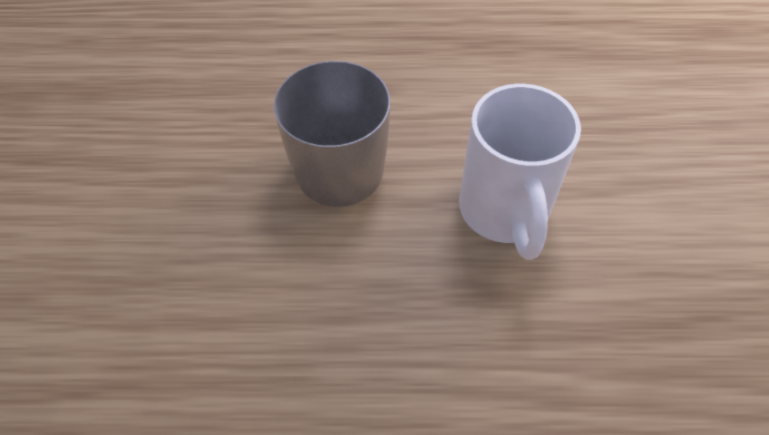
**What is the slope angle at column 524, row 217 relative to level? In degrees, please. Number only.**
90

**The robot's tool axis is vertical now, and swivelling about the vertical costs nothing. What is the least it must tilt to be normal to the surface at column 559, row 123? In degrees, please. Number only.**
90

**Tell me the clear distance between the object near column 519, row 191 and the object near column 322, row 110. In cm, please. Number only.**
5.6

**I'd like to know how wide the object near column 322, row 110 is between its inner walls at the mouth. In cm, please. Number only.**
7.8

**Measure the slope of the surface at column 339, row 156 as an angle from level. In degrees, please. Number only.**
88

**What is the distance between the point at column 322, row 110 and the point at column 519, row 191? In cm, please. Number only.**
17.2

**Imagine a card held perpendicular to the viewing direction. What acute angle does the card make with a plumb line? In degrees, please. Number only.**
57

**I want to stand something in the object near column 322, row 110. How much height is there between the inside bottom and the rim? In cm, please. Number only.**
7.5

